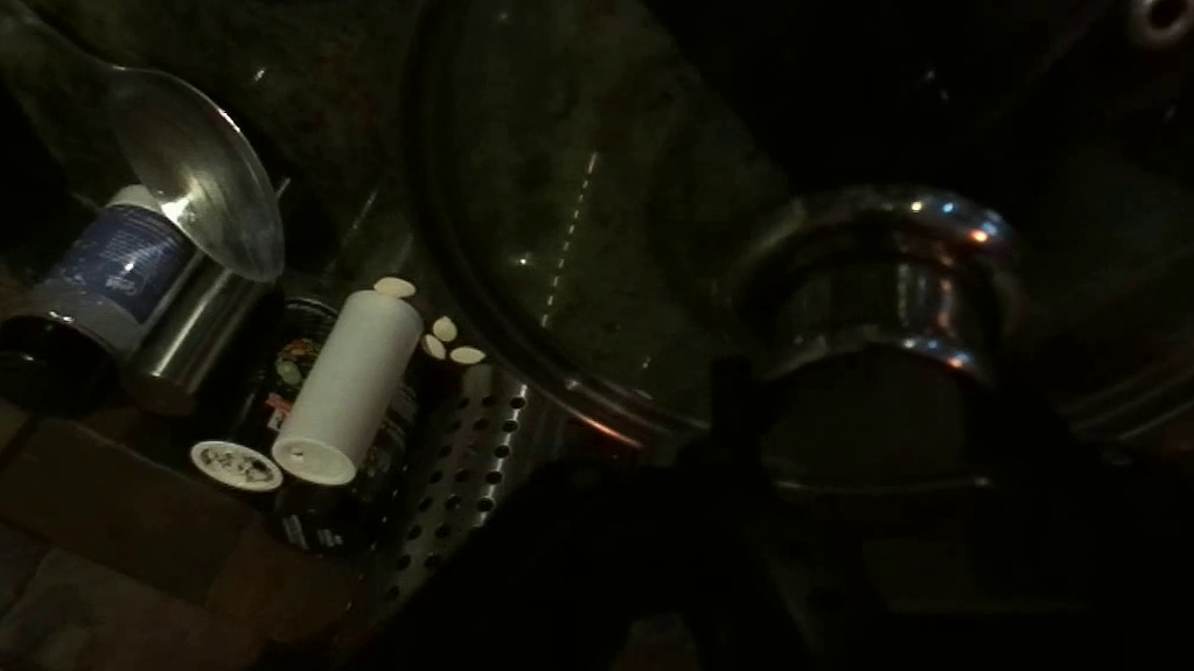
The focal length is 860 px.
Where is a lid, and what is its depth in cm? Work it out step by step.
Location: (224, 460)
Opposite edges: (191, 448), (281, 484)
Span in pixels = √((281 - 191)² + (484 - 448)²) = 97 px
Actual span ≈ 4.3 cm
Depth = focal length × actual span / span in pixels = 860 × 4.3 / 97 = 38.1 cm
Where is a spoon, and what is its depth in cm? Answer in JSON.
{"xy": [188, 151], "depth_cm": 35.3}
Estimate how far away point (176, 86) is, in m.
0.343
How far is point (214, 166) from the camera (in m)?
0.355
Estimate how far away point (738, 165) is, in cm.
17.7
